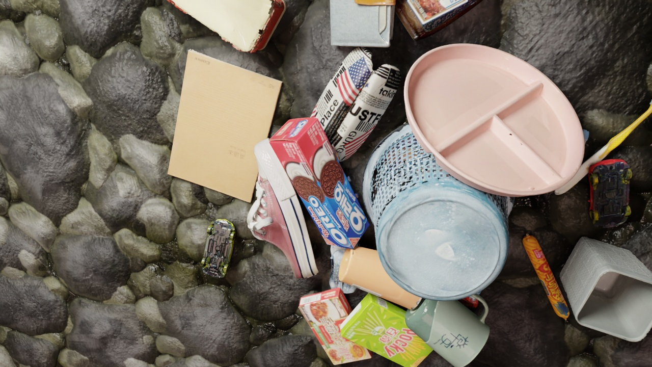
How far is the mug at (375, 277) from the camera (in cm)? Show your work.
Edges: (339, 266), (421, 299)
Physical size: about 13.7 cm
Apparent size = sqrt((421 - 339)^2 + (299 - 266)^2) = 88 px
Focal length: about 470 px
Depth = focal length * physical size / apparent size = 470 * 13.7 / 88 = 73.2 cm
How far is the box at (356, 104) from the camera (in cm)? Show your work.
Edges: (396, 67), (337, 157)
Physical size: about 15.5 cm
Apparent size = sqrt((396 - 337)^2 + (157 - 67)^2) = 108 px
Depth = focal length * physical size / apparent size = 470 * 15.5 / 108 = 67.5 cm
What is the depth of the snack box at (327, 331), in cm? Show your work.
Edges: (317, 292), (349, 362)
Physical size: about 13.3 cm
Apparent size = sqrt((349 - 317)^2 + (362 - 292)^2) = 77 px
Depth = focal length * physical size / apparent size = 470 * 13.3 / 77 = 81.2 cm
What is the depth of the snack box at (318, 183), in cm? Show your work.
Edges: (289, 120), (355, 246)
Physical size: about 20.7 cm
Apparent size = sqrt((355 - 289)^2 + (246 - 120)^2) = 142 px
Depth = focal length * physical size / apparent size = 470 * 20.7 / 142 = 68.5 cm
